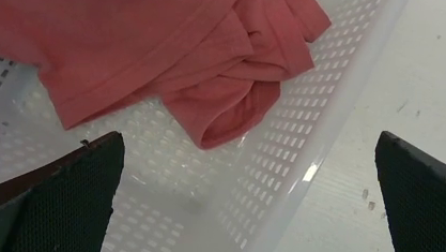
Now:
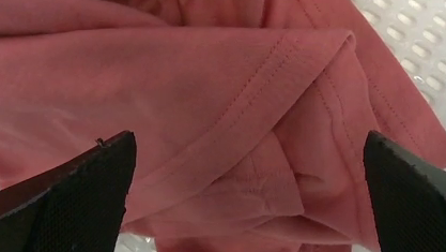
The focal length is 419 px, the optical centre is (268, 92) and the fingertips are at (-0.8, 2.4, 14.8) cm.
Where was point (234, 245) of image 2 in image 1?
[213, 87]
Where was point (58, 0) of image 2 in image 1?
out of view
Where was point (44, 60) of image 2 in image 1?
out of view
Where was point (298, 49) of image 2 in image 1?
out of view
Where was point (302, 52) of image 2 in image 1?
out of view
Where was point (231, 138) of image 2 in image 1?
[213, 9]
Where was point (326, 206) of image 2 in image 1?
[266, 53]
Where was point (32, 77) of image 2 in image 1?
out of view
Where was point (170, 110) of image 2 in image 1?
out of view
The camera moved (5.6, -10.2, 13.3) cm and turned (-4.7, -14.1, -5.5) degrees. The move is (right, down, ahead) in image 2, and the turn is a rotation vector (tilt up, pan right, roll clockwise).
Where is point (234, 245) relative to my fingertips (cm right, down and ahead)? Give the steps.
Match in image 1: (213, 87)
Lens distortion: small
Corrected for the turn = (213, 87) rotated by (4.7, 14.1, 5.5) degrees = (319, 52)
Disparity in y = 52 − 245 = -193 px
Pixels from centre = 52 − 92 = -40 px
Depth = (focal length × move down − pixels from centre × move ahead) / disparity = (419 × (-10.2) − (-40) × 13.3) / (-193) = (-4273.8 − (-532)) / (-193) = -3741.8 / (-193) = 19.4 cm
Right of the camera = (x − centre x) × depth / focal length = (234 − 268) × 19.4 / 419 = -1.6 cm
Down from the camera = (y − centre y) × depth / focal length = (245 − 92) × 19.4 / 419 = 7.1 cm
Offset = (right, down, depth) − fingertips = (-1.6, 7.1, 19.4) − (-0.8, 2.4, 14.8) = (-0.8, 4.7, 4.6) cm
Between the fingers? no
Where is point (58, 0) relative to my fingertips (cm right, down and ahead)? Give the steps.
Match in image 1: out of view, so can't triangulate
Depth ≈ 14.8 cm
Right of the camera = (x − centre x) × depth / focal length = (58 − 268) × 14.8 / 419 = -7.4 cm
Down from the camera = (y − centre y) × depth / focal length = (0 − 92) × 14.8 / 419 = -3.2 cm
Offset = (right, down, depth) − fingertips = (-7.4, -3.2, 14.8) − (-0.8, 2.4, 14.8) = (-6.6, -5.6, 0.0) cm
Between the fingers? no
